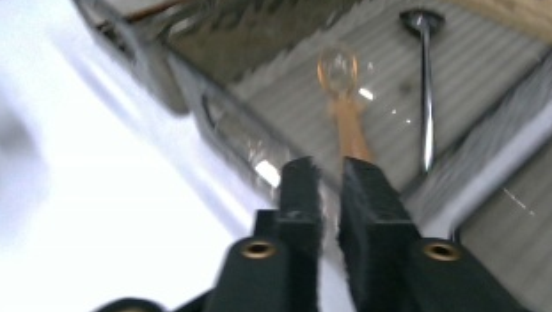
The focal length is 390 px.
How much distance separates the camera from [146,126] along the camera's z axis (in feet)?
0.920

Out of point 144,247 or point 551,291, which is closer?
point 551,291

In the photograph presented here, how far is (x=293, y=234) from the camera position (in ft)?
0.244

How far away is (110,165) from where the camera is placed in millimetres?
262

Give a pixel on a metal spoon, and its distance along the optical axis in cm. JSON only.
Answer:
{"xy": [426, 80], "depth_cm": 26.9}

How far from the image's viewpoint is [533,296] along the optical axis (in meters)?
0.178

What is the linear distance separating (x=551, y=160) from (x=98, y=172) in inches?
11.11

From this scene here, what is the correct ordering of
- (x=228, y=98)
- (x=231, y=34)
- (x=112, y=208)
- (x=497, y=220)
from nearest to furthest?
(x=228, y=98) → (x=497, y=220) → (x=112, y=208) → (x=231, y=34)

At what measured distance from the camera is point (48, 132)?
0.954 ft

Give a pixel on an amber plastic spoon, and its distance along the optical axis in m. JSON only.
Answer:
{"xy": [339, 80], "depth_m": 0.283}

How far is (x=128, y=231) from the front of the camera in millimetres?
228

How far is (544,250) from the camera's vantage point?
0.189m

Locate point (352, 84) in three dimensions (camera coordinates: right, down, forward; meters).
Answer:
(0.055, -0.052, 0.279)

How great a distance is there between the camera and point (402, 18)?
1.023ft

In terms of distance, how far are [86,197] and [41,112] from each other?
104mm

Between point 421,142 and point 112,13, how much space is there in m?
0.205

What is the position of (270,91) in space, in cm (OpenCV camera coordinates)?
(-0.4, -4.8, 28.6)

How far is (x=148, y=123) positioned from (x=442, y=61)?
22.1 cm

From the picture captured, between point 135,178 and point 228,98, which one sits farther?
point 135,178
